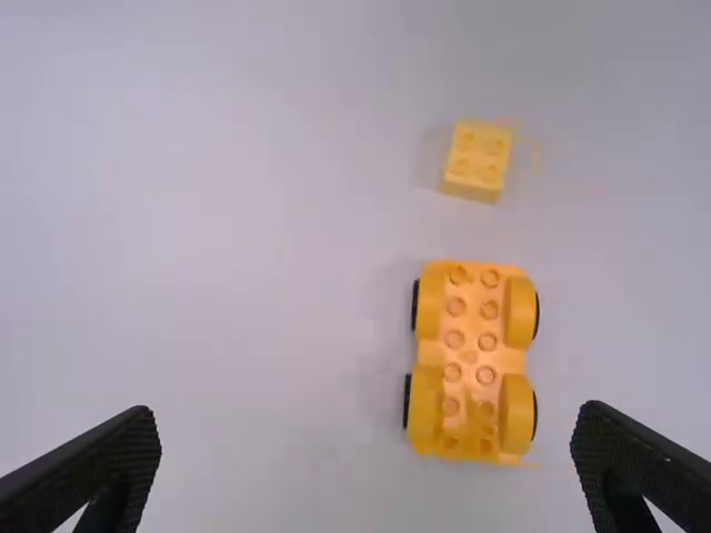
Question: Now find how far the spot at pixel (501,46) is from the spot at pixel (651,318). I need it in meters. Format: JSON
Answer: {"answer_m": 0.185}

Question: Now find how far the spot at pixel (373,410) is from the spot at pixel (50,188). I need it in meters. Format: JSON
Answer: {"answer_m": 0.253}

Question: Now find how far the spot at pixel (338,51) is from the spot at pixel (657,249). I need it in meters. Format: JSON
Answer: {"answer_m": 0.226}

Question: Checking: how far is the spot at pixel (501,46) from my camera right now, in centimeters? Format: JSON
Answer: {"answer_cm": 27.2}

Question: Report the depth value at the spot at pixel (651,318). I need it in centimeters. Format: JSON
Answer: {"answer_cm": 22.6}

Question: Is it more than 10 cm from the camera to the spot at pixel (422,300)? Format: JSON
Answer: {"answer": true}

